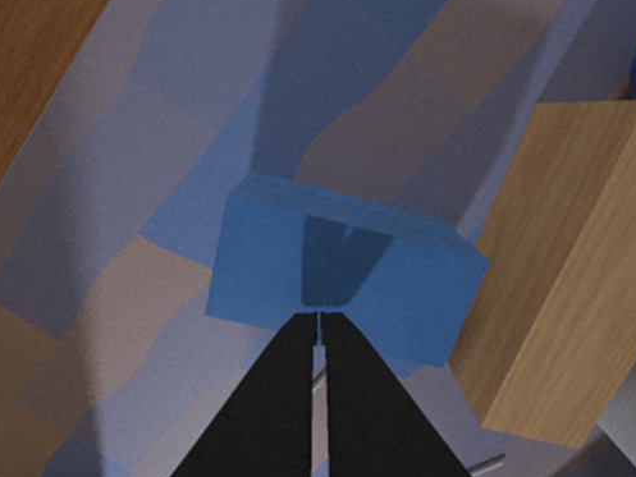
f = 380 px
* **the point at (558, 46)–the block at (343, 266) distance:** 15.1 cm.
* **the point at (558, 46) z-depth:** 18.2 cm.
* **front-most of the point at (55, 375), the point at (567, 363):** The point at (567, 363).
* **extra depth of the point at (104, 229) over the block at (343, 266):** 5.7 cm.
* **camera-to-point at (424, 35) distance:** 18.0 cm.
